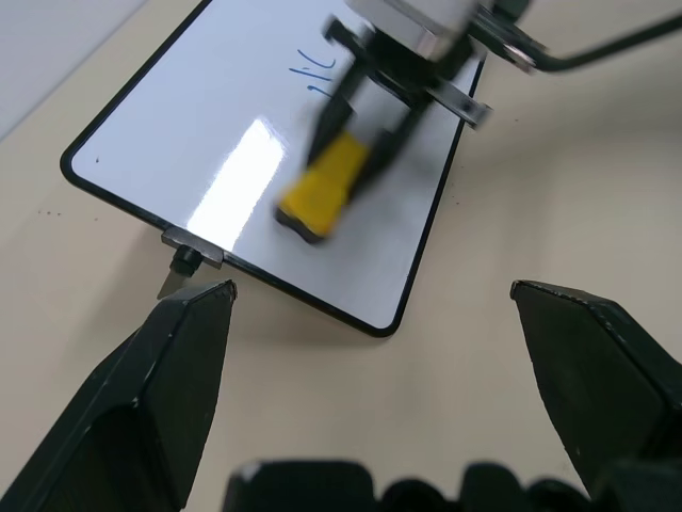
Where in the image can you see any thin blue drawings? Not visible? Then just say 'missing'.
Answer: (318,75)
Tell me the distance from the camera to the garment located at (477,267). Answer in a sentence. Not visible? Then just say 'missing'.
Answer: missing
